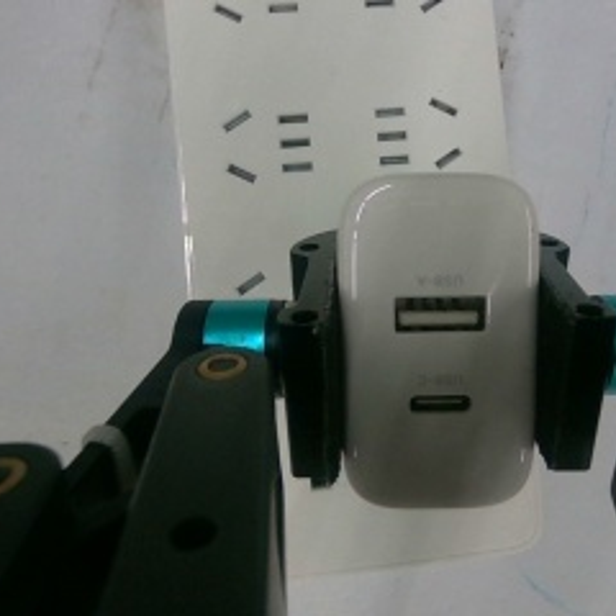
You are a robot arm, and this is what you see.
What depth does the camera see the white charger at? 9.2 cm
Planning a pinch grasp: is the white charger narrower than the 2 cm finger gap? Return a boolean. false
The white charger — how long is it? 5.7 cm
